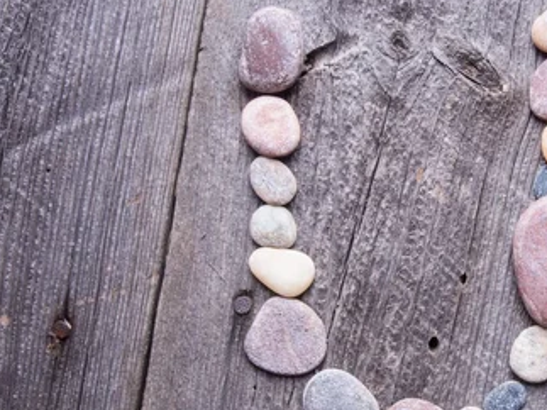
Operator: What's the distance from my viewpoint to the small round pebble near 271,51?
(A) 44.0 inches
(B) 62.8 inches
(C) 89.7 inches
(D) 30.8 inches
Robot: (D)
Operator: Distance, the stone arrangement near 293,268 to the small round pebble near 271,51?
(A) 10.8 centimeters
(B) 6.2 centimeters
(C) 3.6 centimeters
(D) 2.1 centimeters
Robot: (A)
